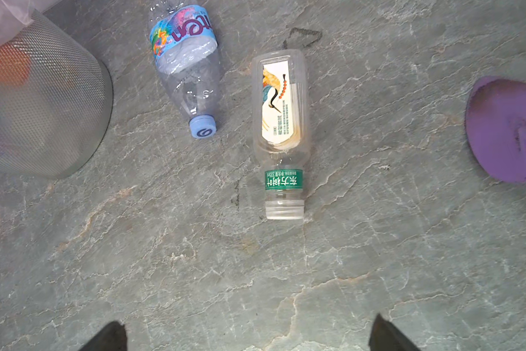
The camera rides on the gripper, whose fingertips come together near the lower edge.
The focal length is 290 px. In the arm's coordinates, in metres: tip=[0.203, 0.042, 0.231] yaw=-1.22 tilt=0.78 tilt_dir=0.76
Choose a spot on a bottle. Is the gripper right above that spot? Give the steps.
Bottle: at (182, 35)
Where the gripper would land: (325, 280)
Offset right in the image ≈ -0.155 m
Offset up in the image ≈ 0.275 m
Image right, in the arm's axes = (cos(yaw), sin(yaw)) = (cos(-1.22), sin(-1.22)) = (0.344, -0.939)
Image up, in the arm's axes = (-sin(yaw), cos(yaw)) = (0.939, 0.344)
Move = offset right × image right + offset up × image up = -0.155 × (0.344, -0.939) + 0.275 × (0.939, 0.344) = (0.205, 0.240) m
New position = tip + move = (0.203, 0.042) + (0.205, 0.240) = (0.408, 0.282) m
Distance to move = √(0.205² + 0.240²) = 0.316 m
Lined up (within 0.02 m)? 0.316 ≥ 0.02, so no
